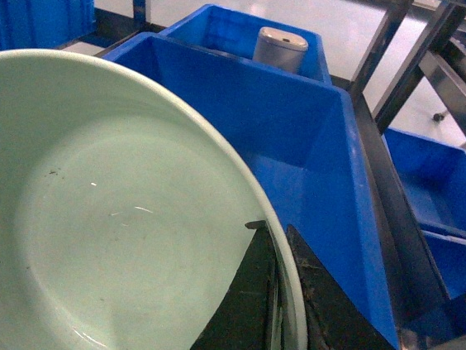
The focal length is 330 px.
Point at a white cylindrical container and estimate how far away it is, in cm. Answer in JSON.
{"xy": [279, 45], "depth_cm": 82.7}
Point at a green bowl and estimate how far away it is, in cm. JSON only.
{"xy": [100, 218], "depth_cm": 11.5}
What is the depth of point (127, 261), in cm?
11.5
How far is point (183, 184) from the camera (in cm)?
10.6
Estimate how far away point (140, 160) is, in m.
0.107
